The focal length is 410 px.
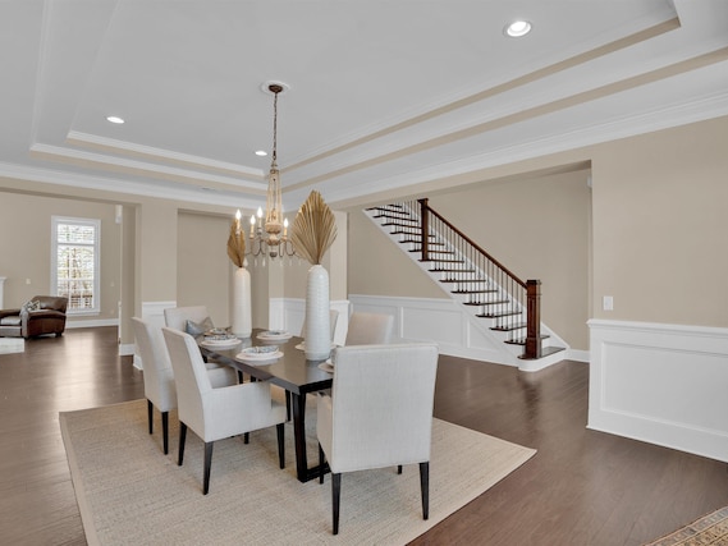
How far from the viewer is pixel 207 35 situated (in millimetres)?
2415

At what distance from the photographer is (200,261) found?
7.24 m

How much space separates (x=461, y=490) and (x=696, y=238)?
7.81ft

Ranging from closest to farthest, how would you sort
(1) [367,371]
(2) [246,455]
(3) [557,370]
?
(1) [367,371] → (2) [246,455] → (3) [557,370]

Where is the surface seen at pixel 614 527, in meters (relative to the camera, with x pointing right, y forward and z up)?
(1.27, 2.08, -1.29)

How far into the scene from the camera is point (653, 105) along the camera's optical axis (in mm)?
2911

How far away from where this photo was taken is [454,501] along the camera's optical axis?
90.6 inches

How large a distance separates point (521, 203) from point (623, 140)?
11.4 ft

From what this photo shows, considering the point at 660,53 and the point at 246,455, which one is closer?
the point at 660,53

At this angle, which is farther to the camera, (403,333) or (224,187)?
(403,333)

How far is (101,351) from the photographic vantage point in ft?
22.5

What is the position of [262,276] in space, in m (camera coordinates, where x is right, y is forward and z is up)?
(-1.71, 7.00, -0.07)

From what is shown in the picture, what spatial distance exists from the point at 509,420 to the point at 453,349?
8.83 feet

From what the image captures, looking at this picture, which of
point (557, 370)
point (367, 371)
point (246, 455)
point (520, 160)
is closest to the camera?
point (367, 371)

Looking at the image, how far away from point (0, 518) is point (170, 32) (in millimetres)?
2795

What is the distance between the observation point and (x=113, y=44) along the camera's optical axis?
2504mm

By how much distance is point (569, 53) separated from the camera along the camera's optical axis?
2564mm

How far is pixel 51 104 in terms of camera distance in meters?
3.14

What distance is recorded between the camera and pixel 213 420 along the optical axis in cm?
244

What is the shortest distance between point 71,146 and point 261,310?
11.9 feet

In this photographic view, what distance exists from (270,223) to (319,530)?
2.11m

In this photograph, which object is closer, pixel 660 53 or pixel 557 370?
pixel 660 53

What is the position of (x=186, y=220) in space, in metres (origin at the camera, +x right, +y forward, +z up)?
(-3.03, 7.07, 0.89)
